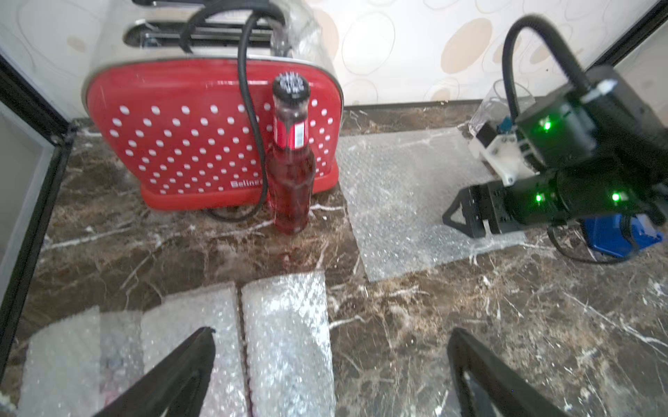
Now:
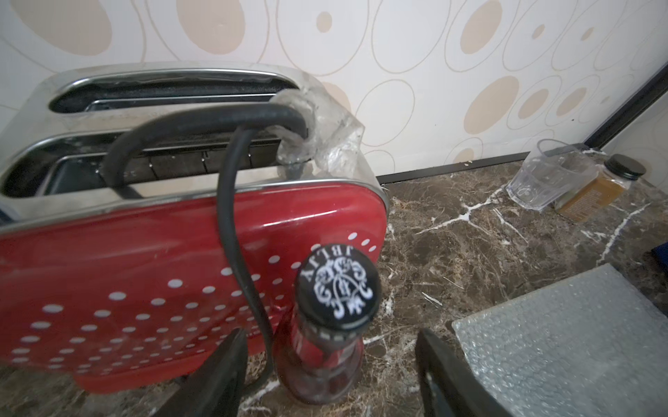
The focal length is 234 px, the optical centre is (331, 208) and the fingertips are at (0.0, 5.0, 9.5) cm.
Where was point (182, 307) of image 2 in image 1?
[215, 131]
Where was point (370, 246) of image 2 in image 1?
[328, 118]
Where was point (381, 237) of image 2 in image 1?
[336, 114]
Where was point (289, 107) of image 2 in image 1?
[274, 4]
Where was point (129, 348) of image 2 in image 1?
[182, 163]
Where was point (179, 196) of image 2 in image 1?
[215, 56]
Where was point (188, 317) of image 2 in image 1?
[218, 143]
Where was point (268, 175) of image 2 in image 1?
[265, 54]
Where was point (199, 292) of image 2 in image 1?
[225, 121]
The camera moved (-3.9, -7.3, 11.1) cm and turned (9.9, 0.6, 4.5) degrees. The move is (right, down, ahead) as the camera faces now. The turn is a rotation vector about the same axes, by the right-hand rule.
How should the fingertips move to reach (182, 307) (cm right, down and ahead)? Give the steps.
Same point in image 1: (215, 131)
Lens distortion: small, but non-square pixels can throw off triangulation
Depth by eye ≈ 13.0 cm
Right of the camera ≈ -8.3 cm
Down from the camera ≈ 5.2 cm
Offset = (right, down, depth) − fingertips = (-8.3, 5.2, 13.0) − (0.0, 5.0, 9.5) = (-8.3, 0.2, 3.5) cm
Would the fingertips close on that exact spot? no
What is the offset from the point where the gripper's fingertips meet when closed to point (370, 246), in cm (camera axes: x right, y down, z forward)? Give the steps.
Same point in image 1: (328, 118)
Lens distortion: small, but non-square pixels can throw off triangulation
Depth by eye ≈ 16.5 cm
Right of the camera = (x − centre x) × depth ÷ focal length = (370 − 331) × 16.5 ÷ 234 = 2.8 cm
Down from the camera = (y − centre y) × depth ÷ focal length = (246 − 208) × 16.5 ÷ 234 = 2.7 cm
Offset = (right, down, depth) − fingertips = (2.8, 2.7, 16.5) − (0.0, 5.0, 9.5) = (2.8, -2.3, 7.0) cm
Would the fingertips close on that exact spot? no
